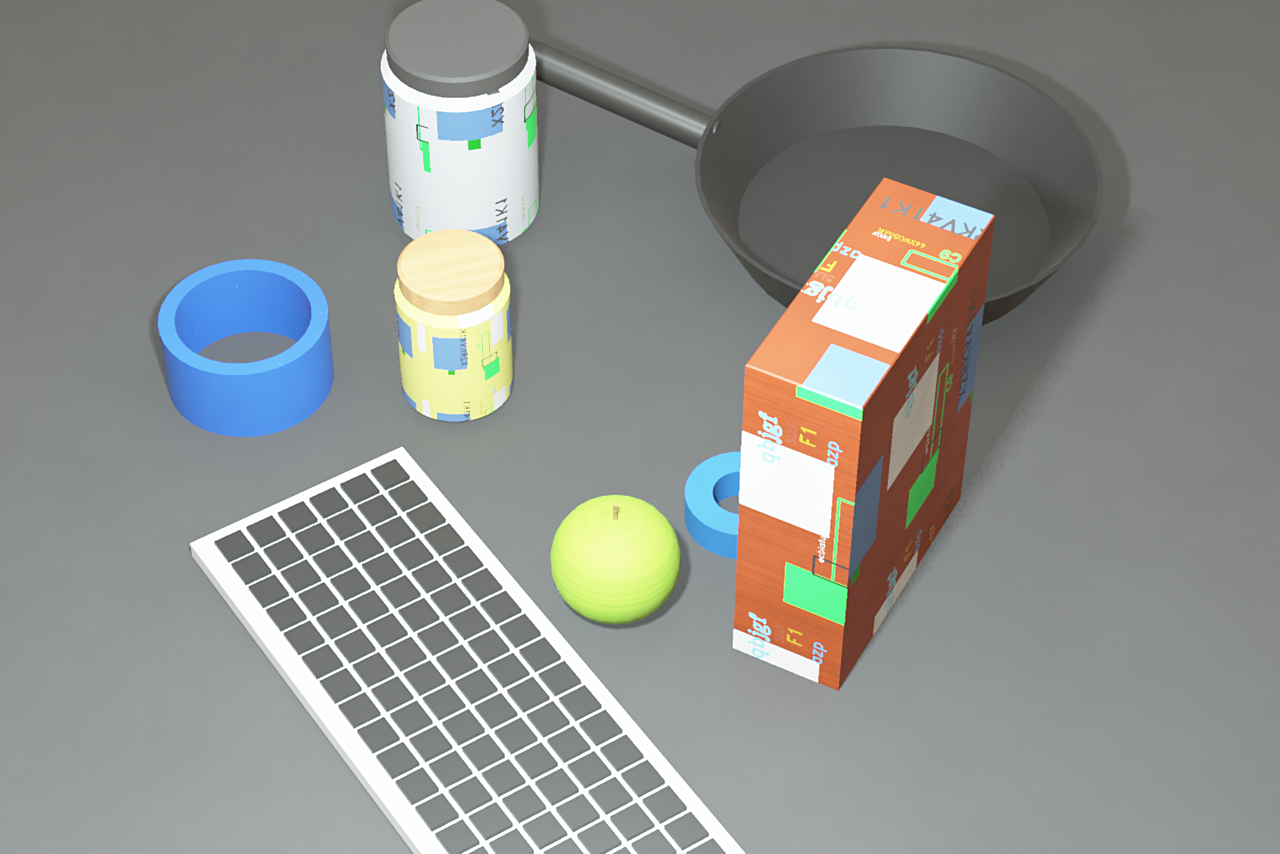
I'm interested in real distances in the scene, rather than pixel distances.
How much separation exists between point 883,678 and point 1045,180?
39.7 centimetres

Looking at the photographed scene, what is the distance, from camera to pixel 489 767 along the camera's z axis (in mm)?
1420

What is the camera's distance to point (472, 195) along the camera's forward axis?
1.67 meters

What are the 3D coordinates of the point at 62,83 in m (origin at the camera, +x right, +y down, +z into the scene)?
(-0.365, -0.217, 1.817)

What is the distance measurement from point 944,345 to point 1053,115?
0.36 metres

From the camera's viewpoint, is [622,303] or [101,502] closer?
[101,502]

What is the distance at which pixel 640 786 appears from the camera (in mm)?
1409

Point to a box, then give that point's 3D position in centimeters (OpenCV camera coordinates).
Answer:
(858, 430), at (10.2, 0.2, 133.8)

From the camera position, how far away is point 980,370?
1639 millimetres

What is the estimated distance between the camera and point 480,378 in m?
1.58

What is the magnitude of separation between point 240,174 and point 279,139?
3.9cm

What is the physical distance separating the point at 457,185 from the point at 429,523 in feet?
0.76

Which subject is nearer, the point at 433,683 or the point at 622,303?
the point at 433,683

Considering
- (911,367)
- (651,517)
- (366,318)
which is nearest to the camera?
(911,367)

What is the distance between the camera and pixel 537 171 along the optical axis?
1707mm

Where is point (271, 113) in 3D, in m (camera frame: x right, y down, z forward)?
(-0.230, -0.196, 1.798)

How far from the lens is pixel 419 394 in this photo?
159.4 centimetres

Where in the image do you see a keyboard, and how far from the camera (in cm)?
[445, 677], 146.1 cm

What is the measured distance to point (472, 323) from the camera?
155.1 cm
